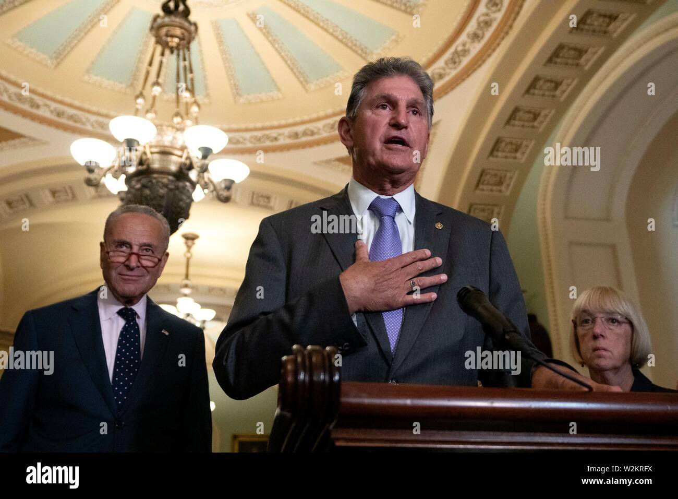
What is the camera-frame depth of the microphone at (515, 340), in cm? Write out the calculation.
Opposite edges: (469, 286), (589, 390)
True span across the view ≈ 29.1 cm
Apparent span = √((589 - 469)² + (390 - 286)²) = 159 px
Focal length ≈ 700 px
Distance from the camera = focal length · true span / apparent span = 700 · 29.1 / 159 = 128.1 cm
